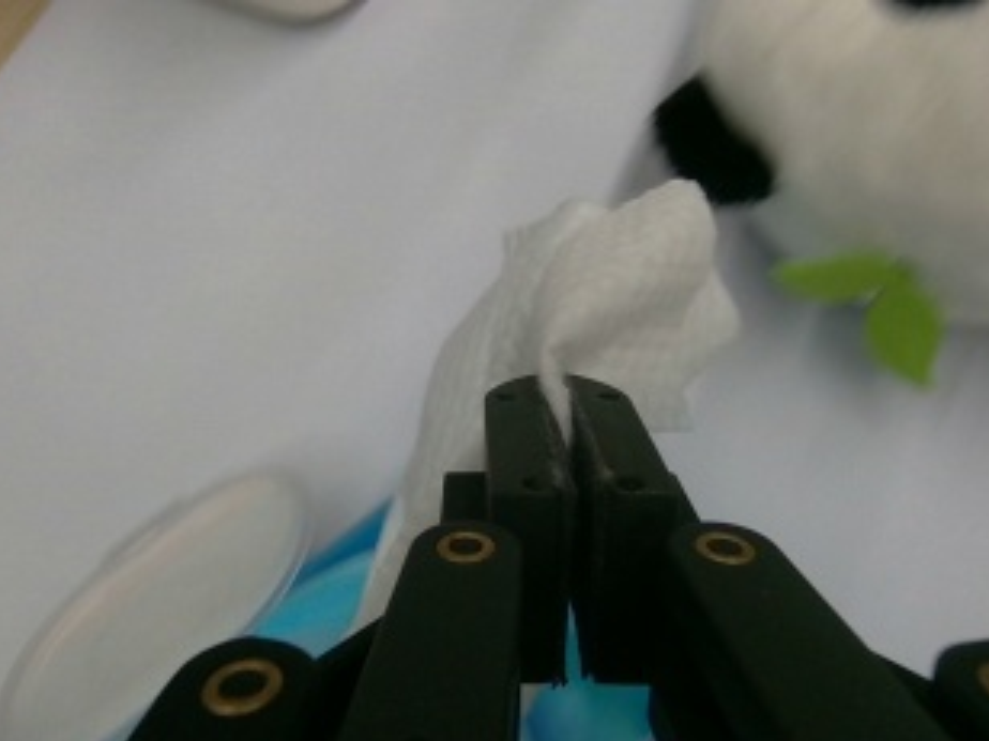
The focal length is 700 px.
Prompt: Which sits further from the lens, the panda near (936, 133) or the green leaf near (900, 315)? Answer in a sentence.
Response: Seen from the camera, of the green leaf near (900, 315) and the panda near (936, 133) the further one is the green leaf.

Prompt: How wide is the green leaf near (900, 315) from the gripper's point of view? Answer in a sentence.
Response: From the image, the width of the green leaf near (900, 315) is estimated at 2.1 cm.

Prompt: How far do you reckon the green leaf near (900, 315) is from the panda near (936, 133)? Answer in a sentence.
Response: The direct distance between the green leaf near (900, 315) and the panda near (936, 133) works out to 5.0 cm.

